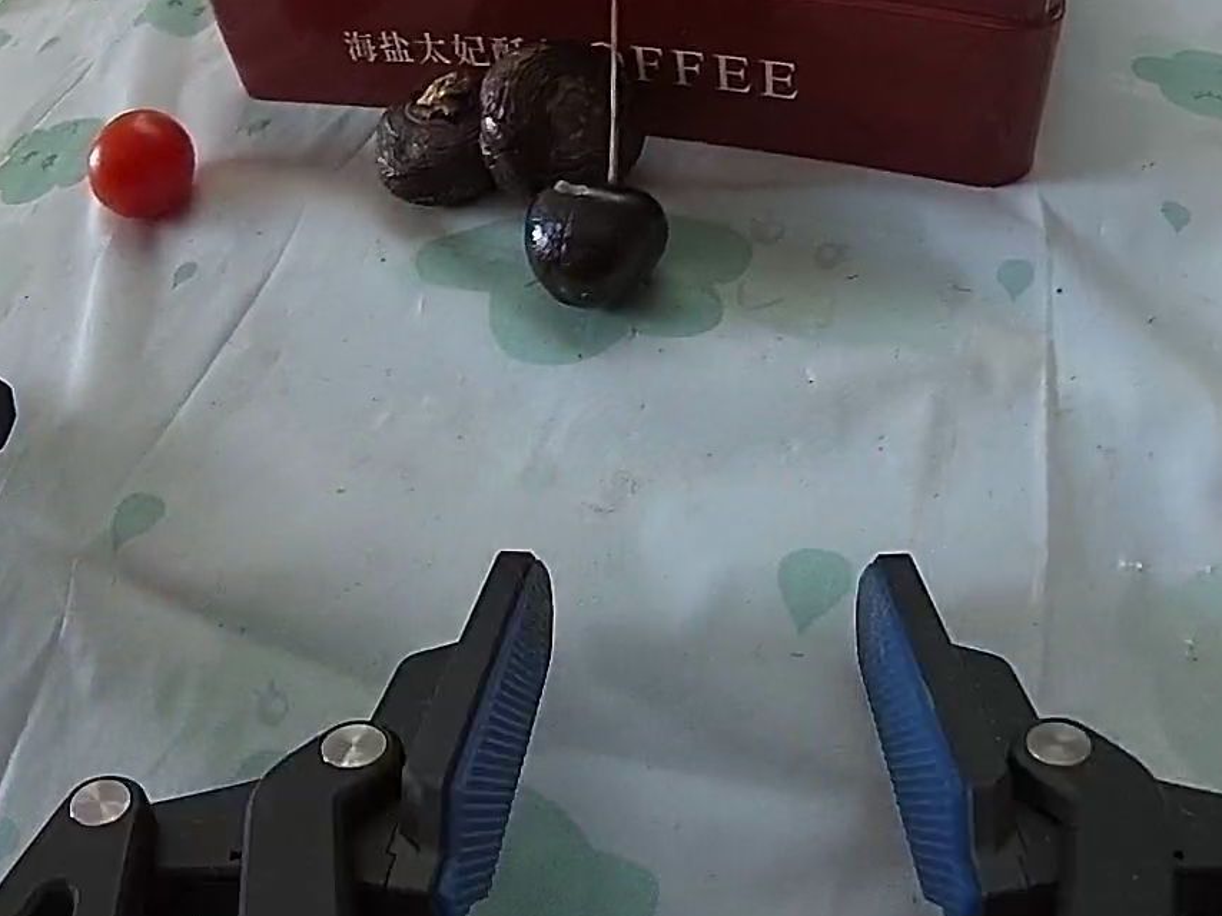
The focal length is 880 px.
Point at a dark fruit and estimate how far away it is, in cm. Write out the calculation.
Pixel: (591, 242)
Endpoints: (526, 239), (661, 253)
Span in pixels = sqrt((661 - 526)^2 + (253 - 239)^2) = 136 px
Real span ≈ 2.6 cm
Distance = focal length * real span / span in pixels = 880 * 2.6 / 136 = 16.8 cm
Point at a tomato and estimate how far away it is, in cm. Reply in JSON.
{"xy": [138, 165], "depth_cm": 19.2}
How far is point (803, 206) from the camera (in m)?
0.190
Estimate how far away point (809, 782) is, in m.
0.115
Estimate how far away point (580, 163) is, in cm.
18.1
